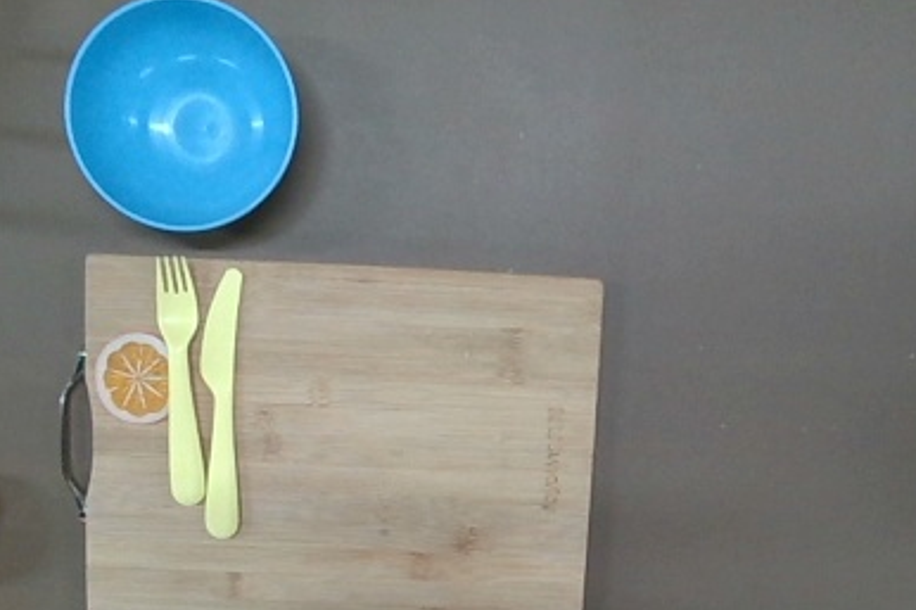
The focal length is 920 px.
breadth of the orange at (x=131, y=366)	4.6 cm.
the wooden cutting board at (x=416, y=404) to the orange at (x=131, y=366) straight line	18.3 cm.
range to the orange at (x=131, y=366)	58.5 cm.
